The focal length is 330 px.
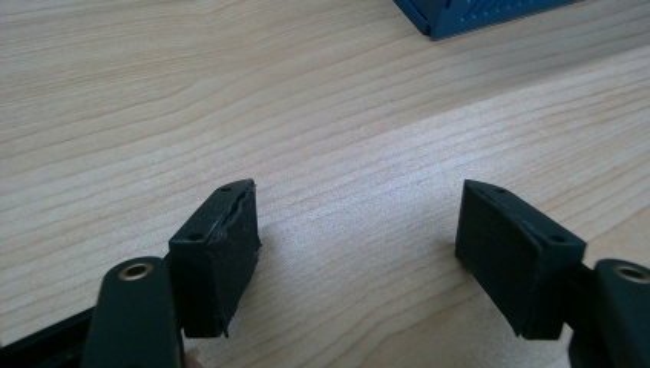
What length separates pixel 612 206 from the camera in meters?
0.11

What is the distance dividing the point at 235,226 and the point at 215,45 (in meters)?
0.11

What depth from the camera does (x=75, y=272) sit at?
0.10 metres

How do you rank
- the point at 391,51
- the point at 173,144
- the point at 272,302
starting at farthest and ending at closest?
1. the point at 391,51
2. the point at 173,144
3. the point at 272,302

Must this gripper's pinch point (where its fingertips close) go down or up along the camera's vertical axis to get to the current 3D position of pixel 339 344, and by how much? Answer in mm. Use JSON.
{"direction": "down", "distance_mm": 37}

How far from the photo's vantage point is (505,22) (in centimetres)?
16.2

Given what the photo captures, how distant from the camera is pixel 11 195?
11.5 centimetres

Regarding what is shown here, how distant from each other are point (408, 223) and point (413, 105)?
0.05 m

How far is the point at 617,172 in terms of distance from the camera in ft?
0.39

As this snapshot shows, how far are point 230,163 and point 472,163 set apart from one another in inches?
3.50

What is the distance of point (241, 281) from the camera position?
80mm

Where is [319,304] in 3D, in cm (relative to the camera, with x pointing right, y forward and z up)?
(-0.2, 9.7, -3.5)

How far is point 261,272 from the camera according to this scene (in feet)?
0.34

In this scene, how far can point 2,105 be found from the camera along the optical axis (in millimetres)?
136

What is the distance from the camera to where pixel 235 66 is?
0.15 meters

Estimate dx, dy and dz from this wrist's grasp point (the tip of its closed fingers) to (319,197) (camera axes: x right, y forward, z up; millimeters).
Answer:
(-11, 2, 3)

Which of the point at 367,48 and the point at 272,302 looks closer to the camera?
the point at 272,302

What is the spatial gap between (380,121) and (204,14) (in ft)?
0.36

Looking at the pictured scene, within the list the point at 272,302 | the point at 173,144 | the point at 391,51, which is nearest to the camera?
the point at 272,302

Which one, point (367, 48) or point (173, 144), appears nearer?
point (173, 144)

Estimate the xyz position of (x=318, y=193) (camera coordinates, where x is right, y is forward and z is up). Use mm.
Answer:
(-2, 116, -3)

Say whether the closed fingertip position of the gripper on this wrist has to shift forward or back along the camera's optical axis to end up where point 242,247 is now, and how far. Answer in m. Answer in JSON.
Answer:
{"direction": "back", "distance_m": 0.032}

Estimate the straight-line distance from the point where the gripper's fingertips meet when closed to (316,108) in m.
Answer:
0.05

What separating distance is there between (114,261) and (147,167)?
3.5cm

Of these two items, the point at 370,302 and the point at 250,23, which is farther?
the point at 250,23

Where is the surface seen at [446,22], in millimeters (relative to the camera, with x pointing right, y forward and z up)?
(54, 147, 72)
